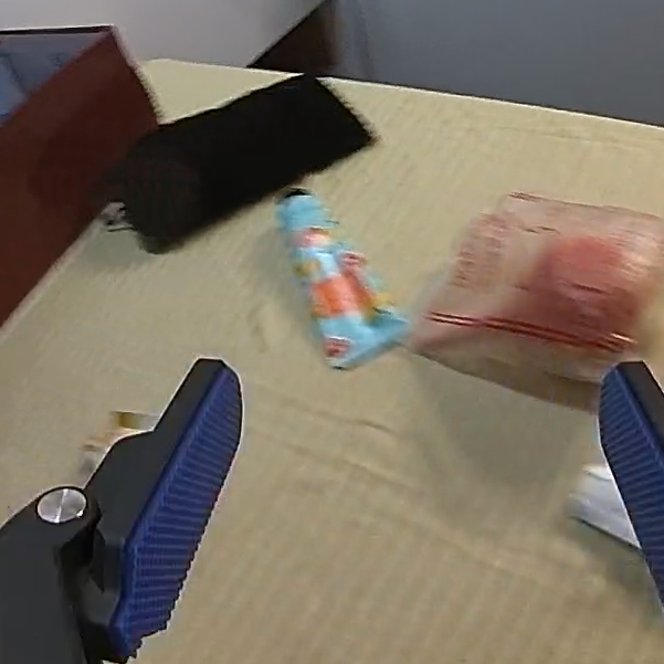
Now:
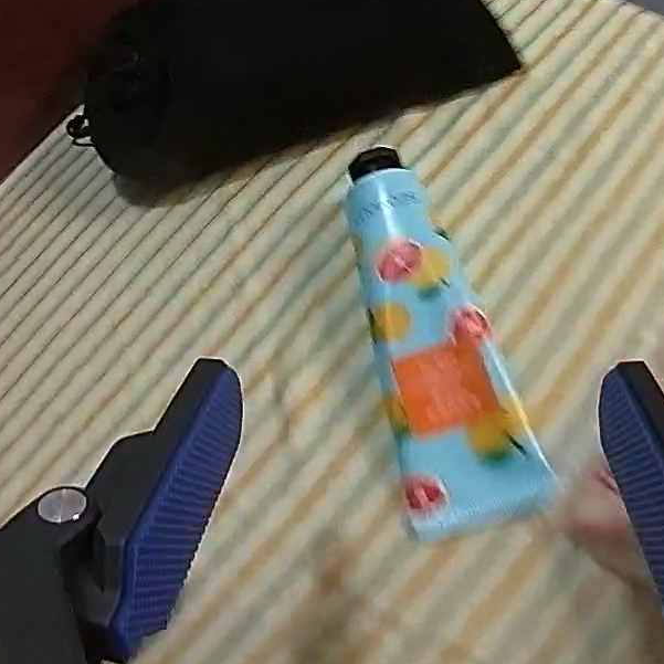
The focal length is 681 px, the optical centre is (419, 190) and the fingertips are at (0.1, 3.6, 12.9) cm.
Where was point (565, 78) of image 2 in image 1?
[403, 142]
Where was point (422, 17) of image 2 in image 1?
[314, 121]
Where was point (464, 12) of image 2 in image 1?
[337, 115]
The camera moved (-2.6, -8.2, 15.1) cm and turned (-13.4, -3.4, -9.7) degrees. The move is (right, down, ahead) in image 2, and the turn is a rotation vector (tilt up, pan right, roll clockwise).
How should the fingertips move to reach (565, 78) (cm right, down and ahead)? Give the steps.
In image 1: (403, 142)
Lens distortion: small
With the camera's turn undone = (403, 142) rotated by (13.4, 3.4, 9.7) degrees = (466, -22)
Disparity in y = -22 - 78 = -100 px
Pixels from centre = -22 - 190 = -212 px
Depth = (focal length * move down - pixels from centre * move ahead) / disparity = (681 * (-8.2) - (-212) * 15.1) / (-100) = (-5584.2 - (-3201.2)) / (-100) = -2383 / (-100) = 23.8 cm
Right of the camera = (x - centre x) * depth / focal length = (565 - 419) * 23.8 / 681 = 5.1 cm
Down from the camera = (y - centre y) * depth / focal length = (78 - 190) * 23.8 / 681 = -3.9 cm
From the fingertips = (right, down, depth) - fingertips = (5.1, -3.9, 23.8) - (0.1, 3.6, 12.9) = (5.0, -7.5, 10.9) cm
Between the fingers? no
